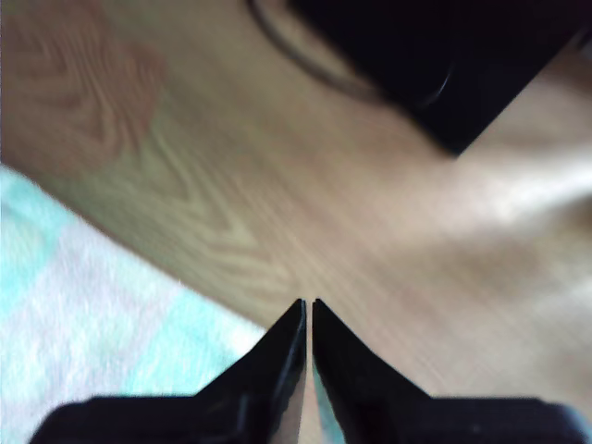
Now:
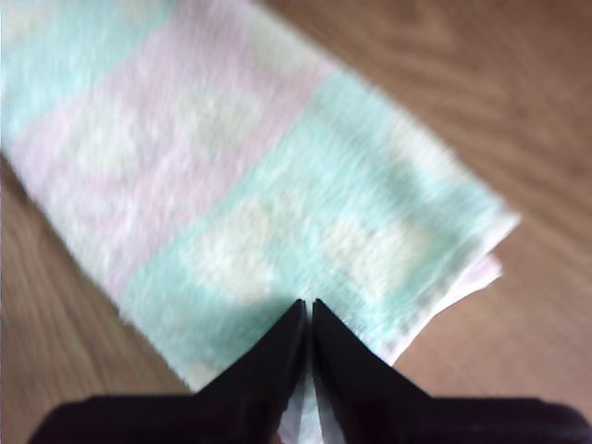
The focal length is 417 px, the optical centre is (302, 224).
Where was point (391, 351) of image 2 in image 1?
out of view
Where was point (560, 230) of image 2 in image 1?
hidden
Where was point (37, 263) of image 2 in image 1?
out of view
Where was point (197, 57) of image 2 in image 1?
[76, 285]
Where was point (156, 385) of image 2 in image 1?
out of view
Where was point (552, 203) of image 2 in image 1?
hidden
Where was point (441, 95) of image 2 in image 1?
[251, 280]
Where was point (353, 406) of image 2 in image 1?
on the gripper
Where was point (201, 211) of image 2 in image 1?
hidden
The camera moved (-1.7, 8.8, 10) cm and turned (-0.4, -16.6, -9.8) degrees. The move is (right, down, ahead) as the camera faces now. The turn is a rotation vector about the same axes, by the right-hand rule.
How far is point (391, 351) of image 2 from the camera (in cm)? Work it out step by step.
In image 1: out of view, so can't triangulate
Depth by eye ≈ 14.1 cm
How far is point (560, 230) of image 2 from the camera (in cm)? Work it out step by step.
In image 1: hidden, so can't triangulate
Depth by eye ≈ 15.3 cm
